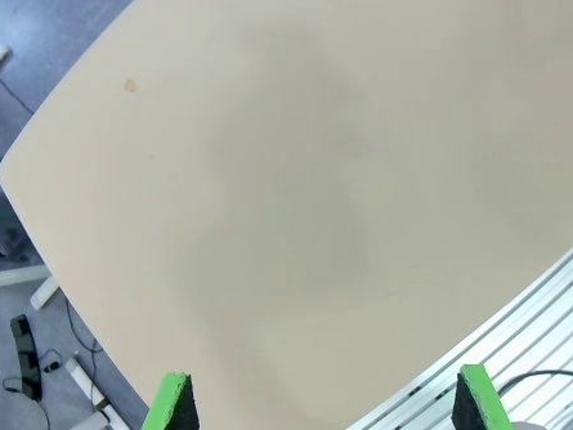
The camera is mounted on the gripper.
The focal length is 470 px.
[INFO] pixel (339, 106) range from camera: 50.9cm
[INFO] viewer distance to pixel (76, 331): 163.4cm
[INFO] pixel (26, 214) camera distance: 61.2cm
